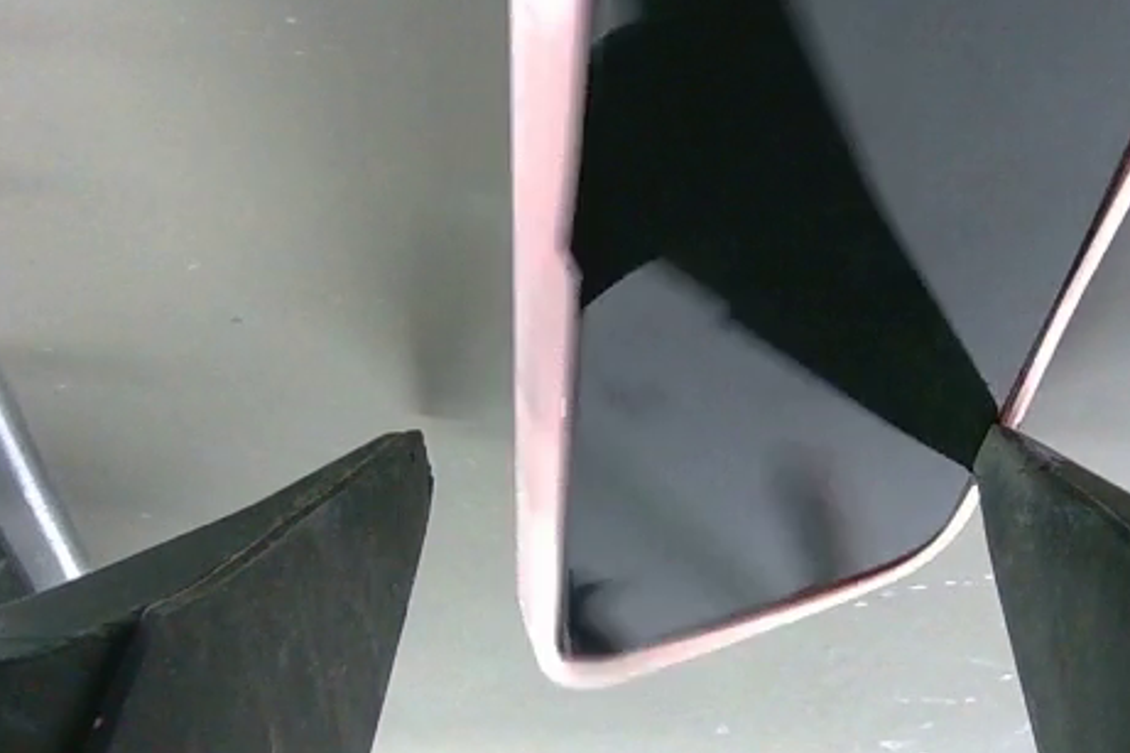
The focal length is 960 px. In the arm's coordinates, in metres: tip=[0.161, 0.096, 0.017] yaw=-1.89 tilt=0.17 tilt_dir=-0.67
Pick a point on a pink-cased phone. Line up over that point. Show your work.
Pink-cased phone: at (878, 35)
Spot straight below the gripper: (699, 440)
Offset right in the image: about 0.021 m
Offset up in the image: about 0.066 m
Image right, in the arm's axes = (cos(yaw), sin(yaw)) = (cos(-1.89), sin(-1.89)) = (-0.314, -0.949)
Image up, in the arm's axes = (-sin(yaw), cos(yaw)) = (0.949, -0.314)
Move = offset right * image right + offset up * image up = 0.021 * (-0.314, -0.949) + 0.066 * (0.949, -0.314) = (0.056, -0.041) m
Goal = tip + move = (0.161, 0.096) + (0.056, -0.041) = (0.217, 0.055) m
Length of the move = sqrt(0.056^2 + (-0.041)^2) = 0.069 m
Lined up to begin with (within 0.02 m)? 0.069 >= 0.02, so no
